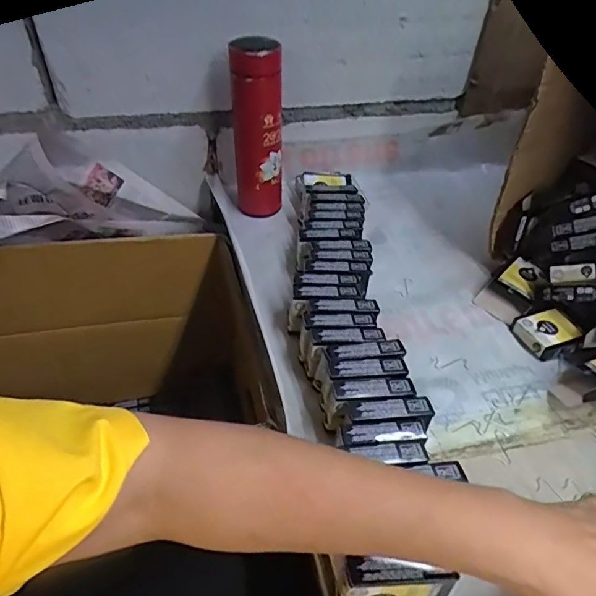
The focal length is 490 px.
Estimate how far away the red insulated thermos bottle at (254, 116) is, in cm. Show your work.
Endpoints: (254, 36), (254, 217)
Physical size ≈ 24.0 cm
Size in the image = 217 - 36 = 181 px
Distance = focal length * physical size / size in the image = 490 * 24.0 / 181 = 65.0 cm
